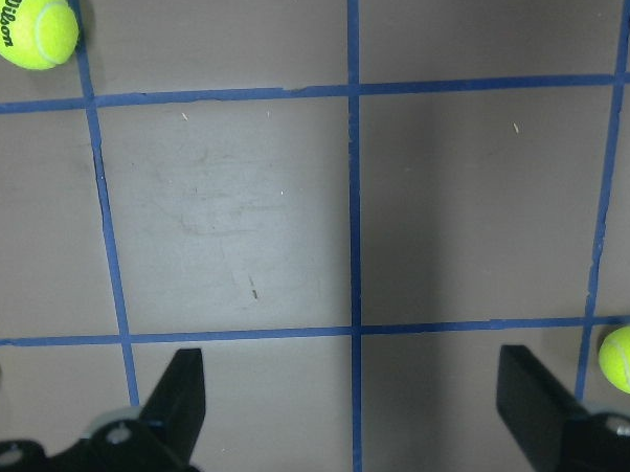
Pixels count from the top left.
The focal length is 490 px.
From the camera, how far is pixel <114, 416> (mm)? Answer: 531mm
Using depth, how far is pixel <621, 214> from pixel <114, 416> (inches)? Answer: 22.1in
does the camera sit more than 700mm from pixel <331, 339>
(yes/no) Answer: no
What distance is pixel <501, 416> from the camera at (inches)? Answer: 5.6in
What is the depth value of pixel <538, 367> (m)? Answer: 0.127m
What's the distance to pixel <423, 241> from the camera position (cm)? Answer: 47.9cm
